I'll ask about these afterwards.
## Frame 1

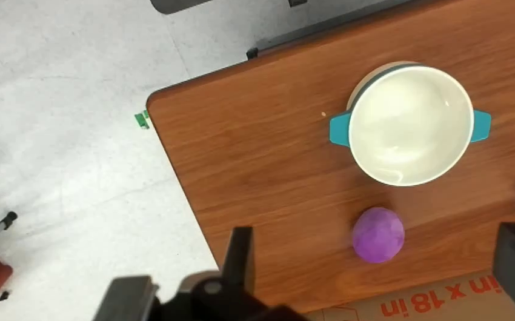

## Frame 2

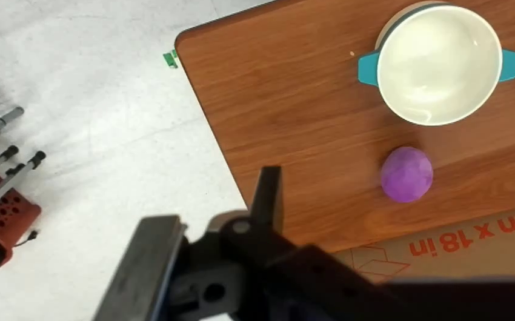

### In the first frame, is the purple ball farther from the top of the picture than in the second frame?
yes

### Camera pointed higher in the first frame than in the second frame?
yes

